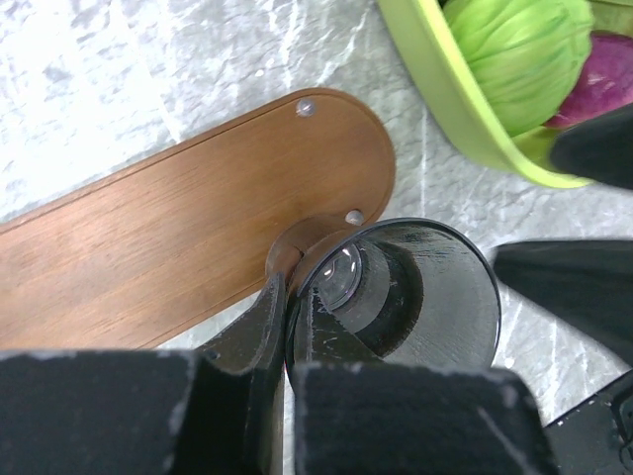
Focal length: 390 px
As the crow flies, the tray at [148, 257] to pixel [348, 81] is 18.3 cm.
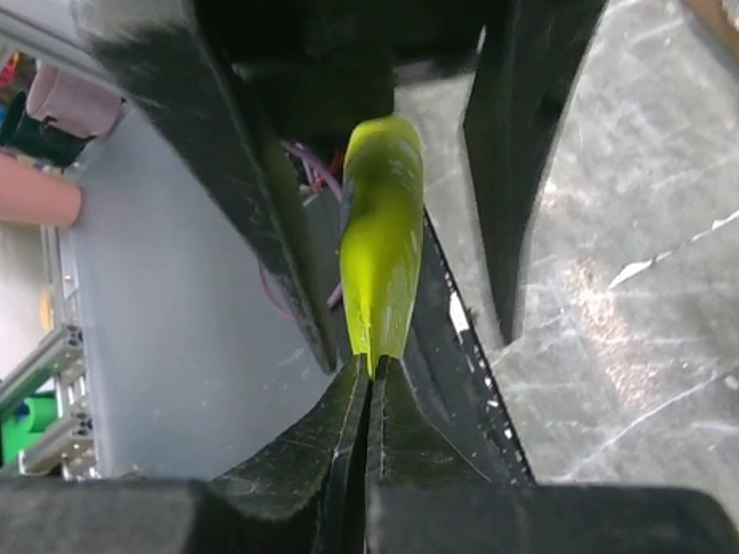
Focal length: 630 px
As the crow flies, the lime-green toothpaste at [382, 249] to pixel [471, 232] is 31.5 cm.
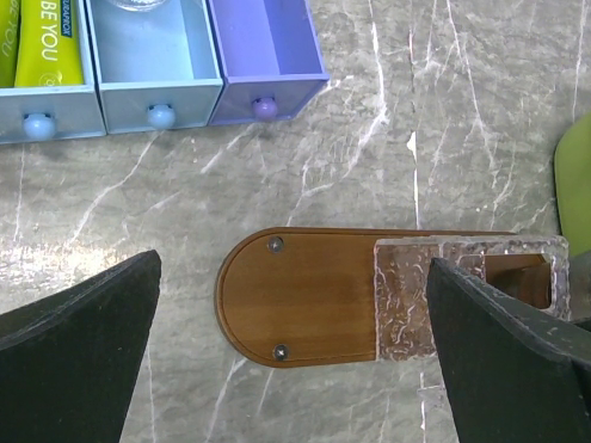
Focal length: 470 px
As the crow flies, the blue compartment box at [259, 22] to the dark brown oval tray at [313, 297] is 23.9 cm.
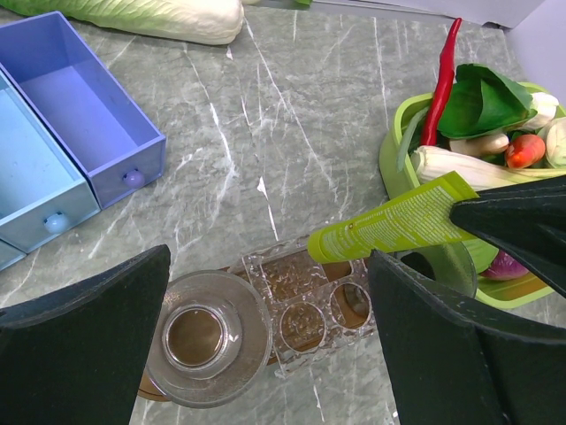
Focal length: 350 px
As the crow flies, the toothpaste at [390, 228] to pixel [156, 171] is 25.6 cm.
